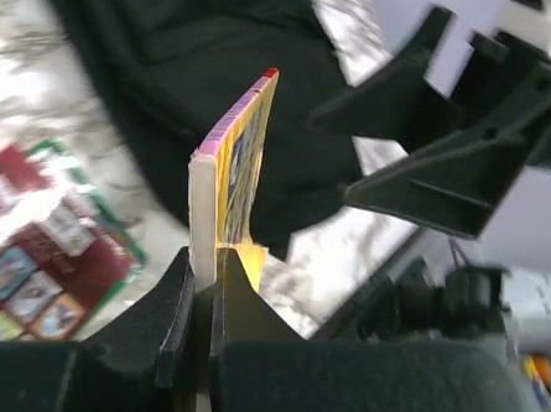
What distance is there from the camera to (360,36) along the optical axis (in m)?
0.771

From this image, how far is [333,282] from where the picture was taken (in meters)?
0.609

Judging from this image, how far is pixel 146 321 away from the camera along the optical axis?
0.286 feet

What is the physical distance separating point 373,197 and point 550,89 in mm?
99

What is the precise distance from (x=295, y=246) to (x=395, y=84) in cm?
26.7

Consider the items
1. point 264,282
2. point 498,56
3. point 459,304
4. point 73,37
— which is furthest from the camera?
point 459,304

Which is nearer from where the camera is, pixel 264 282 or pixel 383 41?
pixel 264 282

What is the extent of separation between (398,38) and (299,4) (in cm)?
35.2

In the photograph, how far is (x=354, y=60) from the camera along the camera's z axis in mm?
742

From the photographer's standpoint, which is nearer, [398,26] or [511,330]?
[511,330]

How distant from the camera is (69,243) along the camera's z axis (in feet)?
1.135

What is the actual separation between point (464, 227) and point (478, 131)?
0.058 m

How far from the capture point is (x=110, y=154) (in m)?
0.418

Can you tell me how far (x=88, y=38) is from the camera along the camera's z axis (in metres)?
0.376

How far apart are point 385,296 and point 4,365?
0.671 metres

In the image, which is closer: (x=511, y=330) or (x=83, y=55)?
(x=83, y=55)

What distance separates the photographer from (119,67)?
1.227ft

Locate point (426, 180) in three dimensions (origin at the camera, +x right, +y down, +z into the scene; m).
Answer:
(0.082, -0.014, 0.273)

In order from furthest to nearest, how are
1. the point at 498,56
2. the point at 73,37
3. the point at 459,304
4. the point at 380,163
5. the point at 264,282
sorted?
1. the point at 380,163
2. the point at 459,304
3. the point at 264,282
4. the point at 73,37
5. the point at 498,56

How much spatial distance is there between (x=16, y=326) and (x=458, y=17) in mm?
759

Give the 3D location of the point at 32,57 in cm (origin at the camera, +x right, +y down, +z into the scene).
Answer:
(-20.0, -12.3, 38.1)

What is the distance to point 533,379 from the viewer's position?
965 mm

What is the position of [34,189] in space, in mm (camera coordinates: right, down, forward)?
(-175, -12, 336)
